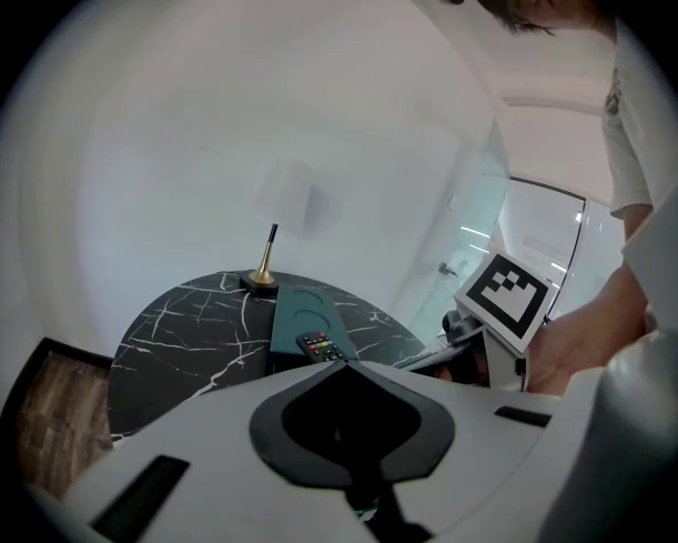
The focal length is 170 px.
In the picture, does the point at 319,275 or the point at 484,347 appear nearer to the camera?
the point at 484,347

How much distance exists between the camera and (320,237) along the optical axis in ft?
2.231

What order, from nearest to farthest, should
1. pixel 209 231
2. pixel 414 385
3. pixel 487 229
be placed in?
pixel 414 385 → pixel 209 231 → pixel 487 229

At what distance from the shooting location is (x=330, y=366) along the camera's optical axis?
9.6 centimetres

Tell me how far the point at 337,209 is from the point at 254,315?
0.508 m

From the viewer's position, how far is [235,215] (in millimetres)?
505

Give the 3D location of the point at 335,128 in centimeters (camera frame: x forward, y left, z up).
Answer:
(52.2, 1.6, 53.9)

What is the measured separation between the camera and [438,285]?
1.177 meters

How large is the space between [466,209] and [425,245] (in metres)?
0.546

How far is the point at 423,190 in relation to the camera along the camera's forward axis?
2.700 ft

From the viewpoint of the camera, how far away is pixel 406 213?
83.6cm

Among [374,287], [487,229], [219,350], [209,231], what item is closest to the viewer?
[219,350]

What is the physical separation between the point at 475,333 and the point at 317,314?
308 millimetres

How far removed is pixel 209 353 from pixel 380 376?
29.6cm

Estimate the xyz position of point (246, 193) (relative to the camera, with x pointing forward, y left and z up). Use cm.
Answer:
(49.6, 30.8, 26.1)

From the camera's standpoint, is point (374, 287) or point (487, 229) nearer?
point (374, 287)

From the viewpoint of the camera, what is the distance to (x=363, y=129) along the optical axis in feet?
1.842

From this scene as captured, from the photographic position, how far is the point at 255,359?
10.33 inches

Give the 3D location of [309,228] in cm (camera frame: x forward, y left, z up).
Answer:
(64.5, 11.8, 17.1)

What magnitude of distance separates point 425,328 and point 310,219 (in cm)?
150.3

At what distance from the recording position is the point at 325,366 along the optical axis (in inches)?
3.77

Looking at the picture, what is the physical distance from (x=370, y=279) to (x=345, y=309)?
0.361 meters

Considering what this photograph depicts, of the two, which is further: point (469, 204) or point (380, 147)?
point (469, 204)
